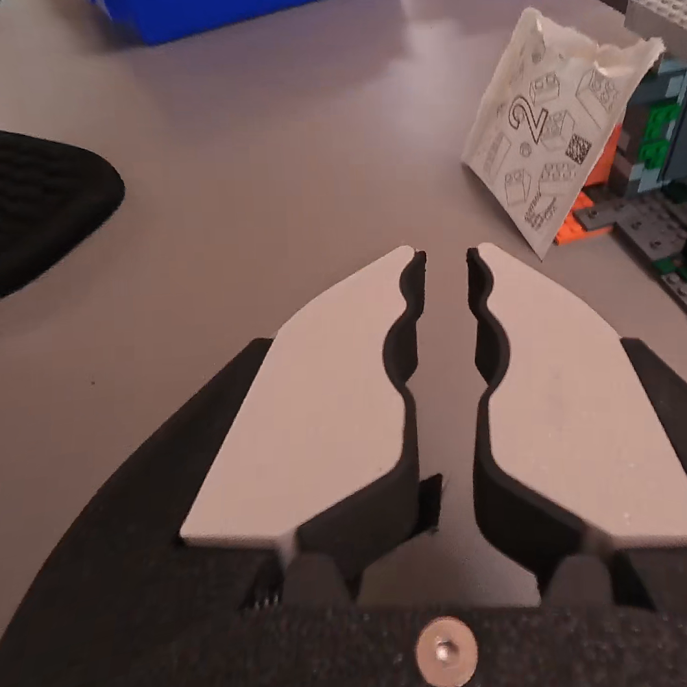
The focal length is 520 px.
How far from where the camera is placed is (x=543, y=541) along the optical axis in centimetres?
6.8

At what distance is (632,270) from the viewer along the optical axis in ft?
0.750

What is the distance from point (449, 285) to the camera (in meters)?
0.245

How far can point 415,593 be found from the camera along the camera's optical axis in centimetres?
17.1

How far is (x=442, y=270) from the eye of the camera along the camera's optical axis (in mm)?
251

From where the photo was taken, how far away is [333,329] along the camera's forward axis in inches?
3.93

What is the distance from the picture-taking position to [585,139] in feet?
0.693

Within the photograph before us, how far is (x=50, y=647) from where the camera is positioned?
6.4 cm

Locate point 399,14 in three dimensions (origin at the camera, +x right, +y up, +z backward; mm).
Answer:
(56, 315, -462)

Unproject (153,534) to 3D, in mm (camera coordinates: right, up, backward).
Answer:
(-21, -22, -73)

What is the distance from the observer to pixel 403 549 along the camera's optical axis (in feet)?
0.588

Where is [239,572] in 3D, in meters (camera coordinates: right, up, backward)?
(-0.010, -0.025, -0.067)
